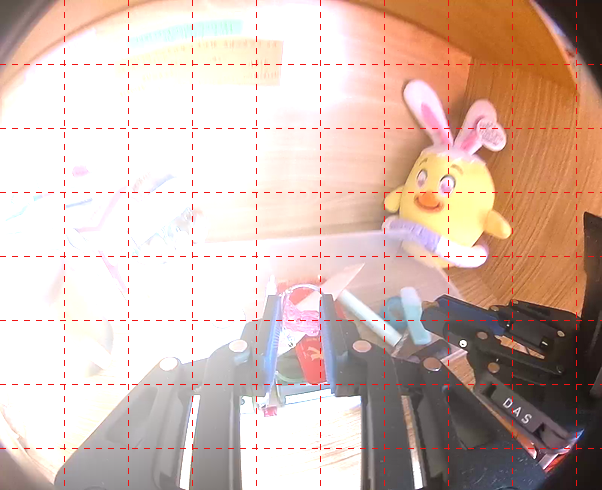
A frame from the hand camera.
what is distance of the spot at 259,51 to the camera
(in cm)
about 19.0 centimetres
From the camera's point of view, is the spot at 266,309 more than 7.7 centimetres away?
yep
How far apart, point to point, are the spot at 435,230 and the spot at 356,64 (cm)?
about 23.8 centimetres
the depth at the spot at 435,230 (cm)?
about 26.0 centimetres
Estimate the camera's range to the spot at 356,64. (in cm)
about 22.3 centimetres
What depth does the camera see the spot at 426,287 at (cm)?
about 23.0 centimetres
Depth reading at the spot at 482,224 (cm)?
about 23.6 centimetres
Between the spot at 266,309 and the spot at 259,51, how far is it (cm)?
about 26.3 centimetres
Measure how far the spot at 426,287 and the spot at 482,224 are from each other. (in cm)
about 12.4 centimetres
